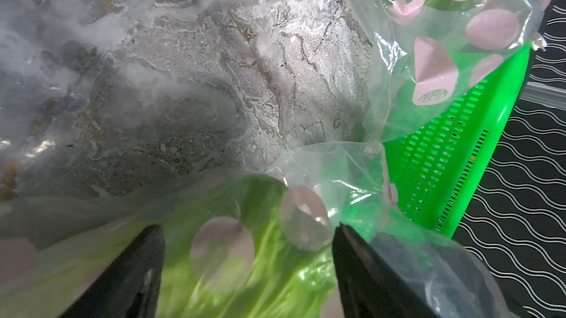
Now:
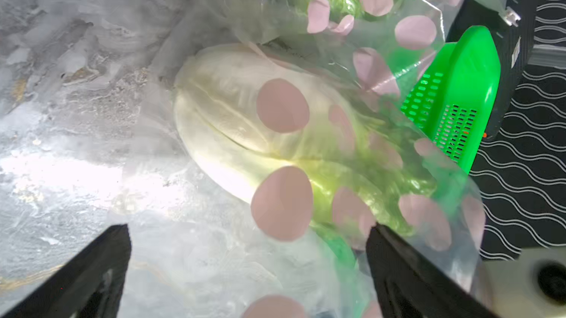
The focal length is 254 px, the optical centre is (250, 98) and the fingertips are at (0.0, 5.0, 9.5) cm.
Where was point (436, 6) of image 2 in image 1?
[528, 2]
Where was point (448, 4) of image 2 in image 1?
[536, 6]
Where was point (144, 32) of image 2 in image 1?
out of view
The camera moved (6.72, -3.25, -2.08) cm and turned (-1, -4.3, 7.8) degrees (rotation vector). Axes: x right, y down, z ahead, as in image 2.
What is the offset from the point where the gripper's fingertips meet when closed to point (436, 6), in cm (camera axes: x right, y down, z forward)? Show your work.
In image 1: (528, 2)
Lens distortion: small
With the camera's turn undone = (528, 2) rotated by (1, 4.3, -7.8) degrees = (558, -54)
Parallax in x = 558 - 436 = 122 px
Pixels from centre = 558 - 250 = 308 px
Depth = (focal length × move right - pixels from centre × move ahead) / parallax = (254 × 6.72 - 308 × (-2.08)) / 122 = (1706.88 - (-640.64)) / 122 = 2347.52 / 122 = 19.2 cm
Right of the camera ≈ 14.1 cm
Down from the camera ≈ -6.6 cm
From the fingertips = (right, down, depth) - fingertips = (14.1, -6.6, 19.2) - (0.0, 5.0, 9.5) = (14.1, -11.6, 9.7) cm
Would the fingertips close on that exact spot? no
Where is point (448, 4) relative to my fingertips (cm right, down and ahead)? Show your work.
In image 1: (536, 6)
Lens distortion: small
With the camera's turn undone = (536, 6) rotated by (1, 4.3, -7.8) degrees = (568, -51)
Parallax in x = 568 - 448 = 120 px
Pixels from centre = 568 - 250 = 318 px
Depth = (focal length × move right - pixels from centre × move ahead) / parallax = (254 × 6.72 - 318 × (-2.08)) / 120 = (1706.88 - (-661.44)) / 120 = 2368.32 / 120 = 19.7 cm
Right of the camera ≈ 15.4 cm
Down from the camera ≈ -6.9 cm
From the fingertips = (right, down, depth) - fingertips = (15.4, -6.9, 19.7) - (0.0, 5.0, 9.5) = (15.4, -11.9, 10.2) cm
Would the fingertips close on that exact spot? no
